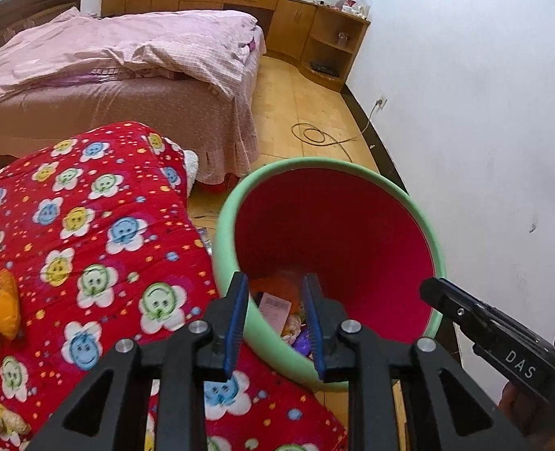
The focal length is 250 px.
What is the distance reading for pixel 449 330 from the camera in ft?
2.414

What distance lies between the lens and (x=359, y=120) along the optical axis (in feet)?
5.641

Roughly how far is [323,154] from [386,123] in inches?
18.81

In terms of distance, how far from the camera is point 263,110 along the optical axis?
1524 mm

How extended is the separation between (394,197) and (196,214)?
0.726m

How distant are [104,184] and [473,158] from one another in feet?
3.565

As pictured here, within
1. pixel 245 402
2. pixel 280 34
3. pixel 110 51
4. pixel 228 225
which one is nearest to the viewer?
pixel 245 402

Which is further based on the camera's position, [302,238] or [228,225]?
[302,238]

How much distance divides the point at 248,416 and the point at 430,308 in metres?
0.204

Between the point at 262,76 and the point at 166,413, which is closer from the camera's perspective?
the point at 166,413

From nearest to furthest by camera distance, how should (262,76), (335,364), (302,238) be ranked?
1. (335,364)
2. (302,238)
3. (262,76)

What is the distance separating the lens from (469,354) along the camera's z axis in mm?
614

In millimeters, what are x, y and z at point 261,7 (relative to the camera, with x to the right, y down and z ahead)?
(-181, -2419, 1985)

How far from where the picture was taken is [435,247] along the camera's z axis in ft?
0.807

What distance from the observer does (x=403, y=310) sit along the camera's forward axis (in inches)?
10.34

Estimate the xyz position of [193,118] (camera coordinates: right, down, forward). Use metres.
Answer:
(-0.253, -0.318, 0.671)

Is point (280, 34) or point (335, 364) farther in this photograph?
point (280, 34)

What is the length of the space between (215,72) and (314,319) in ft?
2.351

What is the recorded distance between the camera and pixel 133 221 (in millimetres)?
193

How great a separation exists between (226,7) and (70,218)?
3043mm

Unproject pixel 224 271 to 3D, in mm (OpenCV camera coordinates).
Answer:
(-36, 31, 163)

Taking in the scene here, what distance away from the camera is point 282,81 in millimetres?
1972

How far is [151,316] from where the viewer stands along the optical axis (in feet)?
0.499
